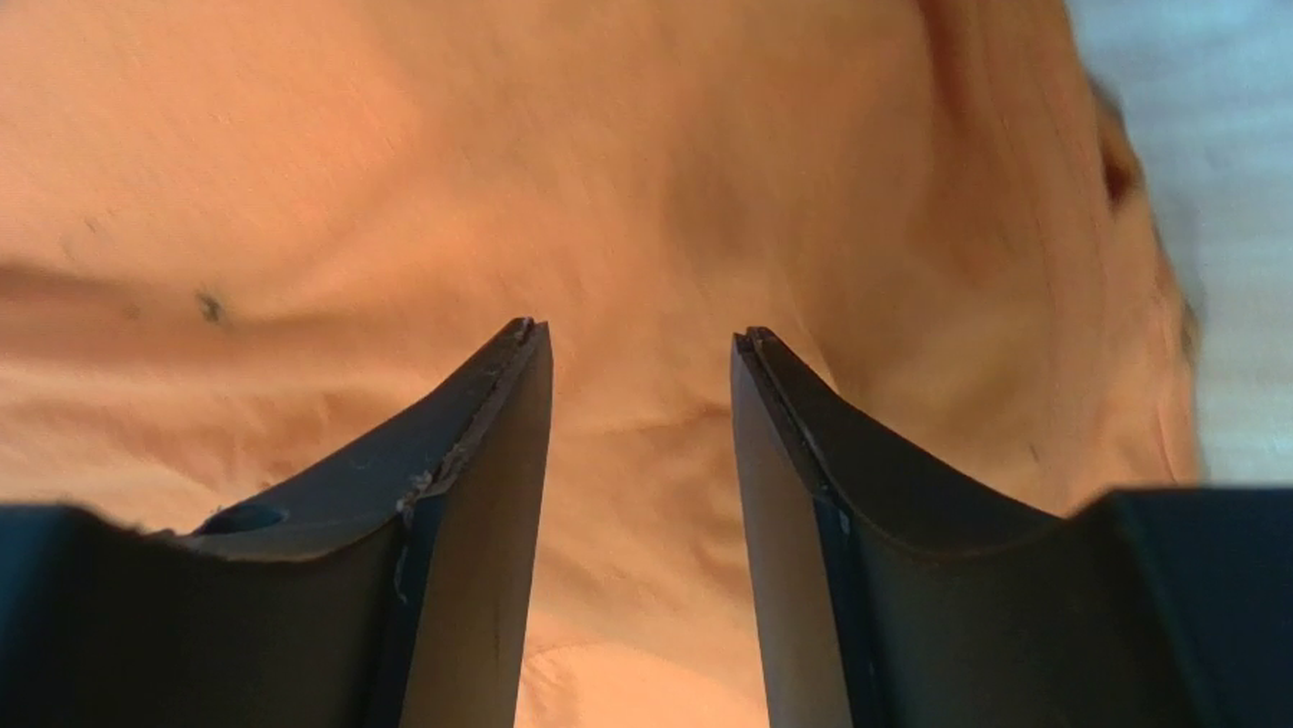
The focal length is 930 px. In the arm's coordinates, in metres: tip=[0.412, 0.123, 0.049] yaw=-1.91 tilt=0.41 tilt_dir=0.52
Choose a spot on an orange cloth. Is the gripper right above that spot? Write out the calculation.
Orange cloth: pixel (468, 130)
Spot straight below the gripper: (673, 257)
Gap right in the picture ≈ -0.042 m
Gap up in the picture ≈ 0.016 m
Picture right, in the arm's axes = (cos(yaw), sin(yaw)) = (cos(-1.91), sin(-1.91)) = (-0.333, -0.943)
Picture up, in the arm's axes = (-sin(yaw), cos(yaw)) = (0.943, -0.333)
Move = gap right × picture right + gap up × picture up = -0.042 × (-0.333, -0.943) + 0.016 × (0.943, -0.333) = (0.029, 0.034) m
Target = tip + move = (0.412, 0.123) + (0.029, 0.034) = (0.441, 0.157) m
Length of the move = √(0.029² + 0.034²) = 0.045 m
Lined up (within 0.02 m)? 0.045 ≥ 0.02, so no
